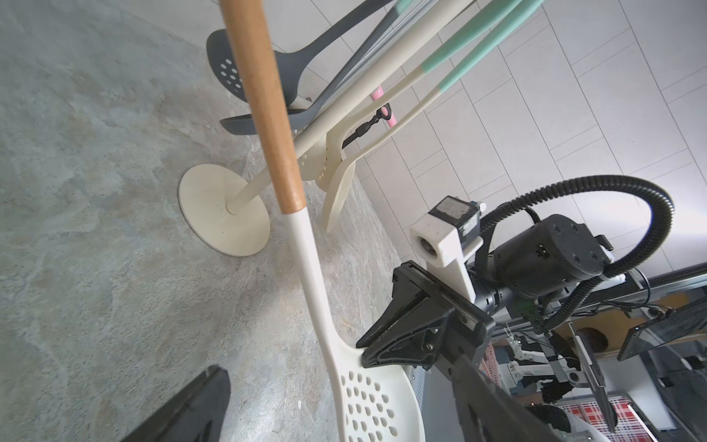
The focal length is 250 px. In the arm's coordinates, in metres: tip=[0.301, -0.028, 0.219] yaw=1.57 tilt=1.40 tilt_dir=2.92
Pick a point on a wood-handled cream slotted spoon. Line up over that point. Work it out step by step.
Wood-handled cream slotted spoon: at (374, 396)
Spot straight below the gripper: below the image
Gap right in the image ≈ 0.124 m
Gap up in the image ≈ 0.029 m
Image right, in the arm's axes = (cos(yaw), sin(yaw)) = (cos(1.57), sin(1.57)) = (0.001, 1.000)
Image up, in the arm's axes = (-sin(yaw), cos(yaw)) = (-1.000, 0.001)
Move = gap right * image right + gap up * image up = 0.124 * (0.001, 1.000) + 0.029 * (-1.000, 0.001) = (-0.029, 0.124) m
Goal = tip + move = (0.301, -0.028) + (-0.029, 0.124) = (0.272, 0.096) m
Length of the move = sqrt((-0.029)^2 + 0.124^2) = 0.127 m
Lined up before moving (within 0.02 m)? 0.127 >= 0.02, so no
